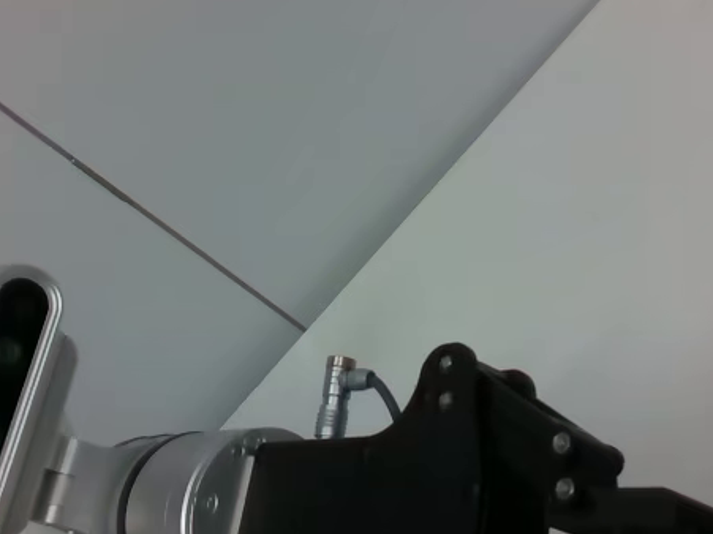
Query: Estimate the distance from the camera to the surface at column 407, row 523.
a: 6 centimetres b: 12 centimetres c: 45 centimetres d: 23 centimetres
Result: d
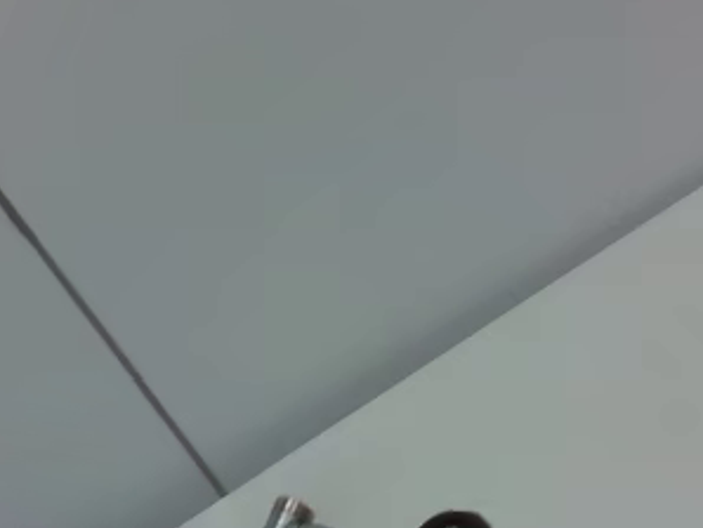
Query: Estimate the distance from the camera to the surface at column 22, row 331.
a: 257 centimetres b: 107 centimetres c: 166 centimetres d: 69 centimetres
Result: d
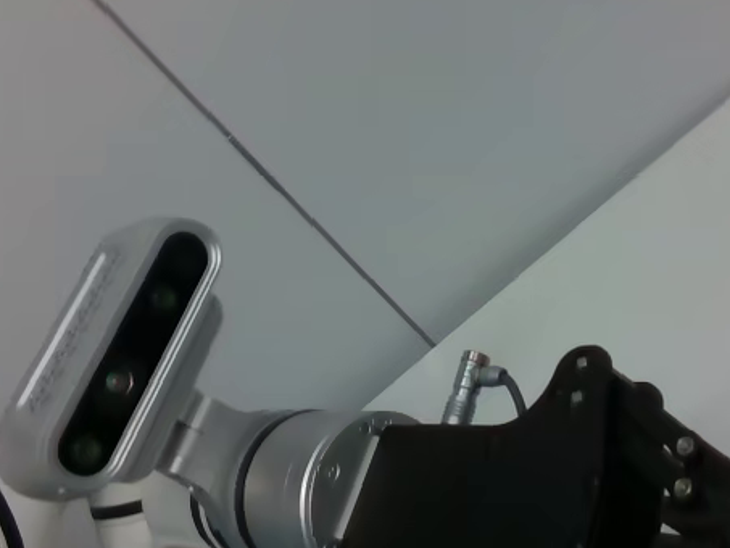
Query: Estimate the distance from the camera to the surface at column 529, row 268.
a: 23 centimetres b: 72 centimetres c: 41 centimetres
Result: b
